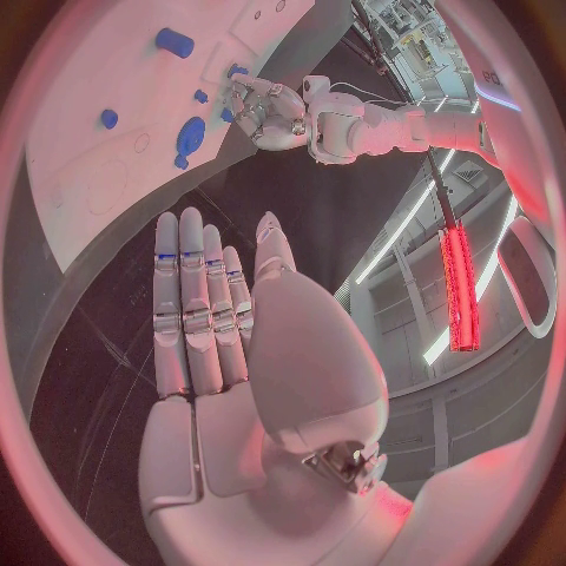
**Question:** Using depth, how far is the spot at pixel (x=414, y=366) from the spot at pixel (x=151, y=169)?
**Answer:** 3.04 metres.

**Question:** Using depth, how far is the spot at pixel (x=226, y=145) from the spot at pixel (x=415, y=283)?
**Answer:** 2.68 metres.

**Question:** Using depth, how far is the spot at pixel (x=211, y=124) from the spot at pixel (x=415, y=218)?
**Answer:** 3.49 metres.

